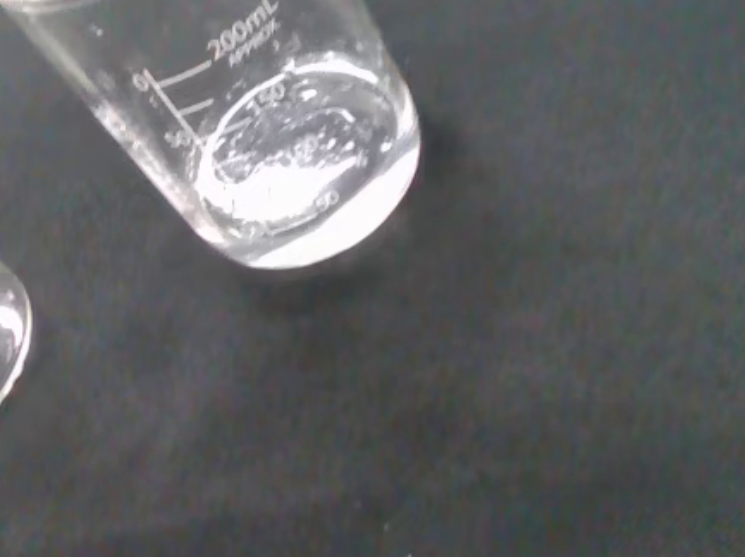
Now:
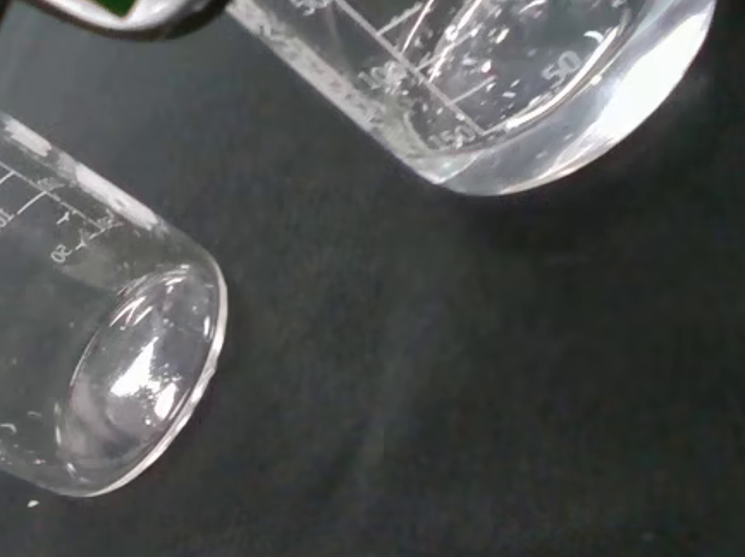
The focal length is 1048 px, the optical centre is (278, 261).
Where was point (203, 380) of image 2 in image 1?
[10, 379]
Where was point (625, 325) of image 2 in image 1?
[349, 371]
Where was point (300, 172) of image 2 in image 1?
[96, 218]
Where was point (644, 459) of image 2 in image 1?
[357, 458]
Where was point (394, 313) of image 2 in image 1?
[182, 344]
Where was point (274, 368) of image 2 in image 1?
[77, 376]
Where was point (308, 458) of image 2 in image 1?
[110, 447]
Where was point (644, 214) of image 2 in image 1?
[364, 298]
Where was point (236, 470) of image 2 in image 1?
[44, 453]
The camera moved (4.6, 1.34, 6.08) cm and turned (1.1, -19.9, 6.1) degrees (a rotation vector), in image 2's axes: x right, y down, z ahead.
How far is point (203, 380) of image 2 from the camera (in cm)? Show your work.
Match in image 1: (10, 379)
Lens distortion: small
With the camera's turn undone = (10, 379) rotated by (-1.1, 19.9, -6.1) degrees = (394, 404)
Shift in x = 394 - 203 = 191 px
Pixels from centre = 394 - 278 = 116 px
Depth = (focal length * move right - pixels from centre * move ahead) / shift = (1048 * 4.6 - 116 * 6.08) / 191 = (4820.8 - 705.28) / 191 = 4115.52 / 191 = 21.5 cm
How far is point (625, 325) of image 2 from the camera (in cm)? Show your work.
Match in image 1: (349, 371)
Lens distortion: small
With the camera's turn undone = (349, 371) rotated by (-1.1, 19.9, -6.1) degrees = (754, 373)
Shift in x = 754 - 625 = 129 px
Pixels from centre = 754 - 278 = 476 px
Depth = (focal length * move right - pixels from centre * move ahead) / shift = (1048 * 4.6 - 476 * 6.08) / 129 = (4820.8 - 2894.08) / 129 = 1926.72 / 129 = 14.9 cm
